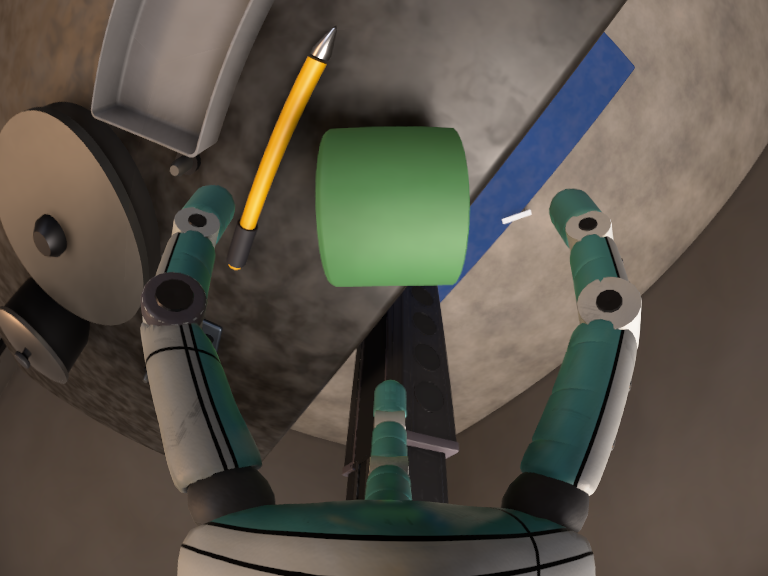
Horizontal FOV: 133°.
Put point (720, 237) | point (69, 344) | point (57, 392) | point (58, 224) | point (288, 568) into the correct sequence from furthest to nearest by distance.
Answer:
1. point (720, 237)
2. point (57, 392)
3. point (69, 344)
4. point (58, 224)
5. point (288, 568)

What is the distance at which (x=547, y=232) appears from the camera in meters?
1.23

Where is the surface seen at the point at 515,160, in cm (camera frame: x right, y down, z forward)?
(45.8, -44.4, 103.2)

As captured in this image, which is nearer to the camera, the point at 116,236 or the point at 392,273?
the point at 392,273

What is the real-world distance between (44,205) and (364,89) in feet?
1.25

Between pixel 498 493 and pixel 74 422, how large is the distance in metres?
2.92

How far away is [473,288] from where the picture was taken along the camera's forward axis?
1.43m

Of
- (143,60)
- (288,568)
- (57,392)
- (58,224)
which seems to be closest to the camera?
(288,568)

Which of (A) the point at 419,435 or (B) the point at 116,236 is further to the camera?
(A) the point at 419,435

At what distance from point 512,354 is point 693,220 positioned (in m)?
1.25

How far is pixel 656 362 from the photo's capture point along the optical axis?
3.946 feet

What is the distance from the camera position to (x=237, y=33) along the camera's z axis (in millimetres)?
161

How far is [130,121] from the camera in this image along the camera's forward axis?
20.4 centimetres

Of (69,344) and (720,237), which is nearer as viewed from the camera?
(69,344)

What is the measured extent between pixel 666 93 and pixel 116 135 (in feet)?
5.18

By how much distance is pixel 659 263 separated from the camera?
1285 mm

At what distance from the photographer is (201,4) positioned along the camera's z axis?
16.5 cm

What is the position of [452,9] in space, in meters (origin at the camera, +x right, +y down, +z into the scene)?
(0.050, -0.205, 0.179)

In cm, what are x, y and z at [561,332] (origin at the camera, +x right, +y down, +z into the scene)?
(96.6, 24.2, 161.1)

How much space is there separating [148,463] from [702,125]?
3.60m

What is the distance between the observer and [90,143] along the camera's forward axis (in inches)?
7.83

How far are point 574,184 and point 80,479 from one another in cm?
317.6

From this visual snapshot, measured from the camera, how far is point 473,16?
7.13 inches
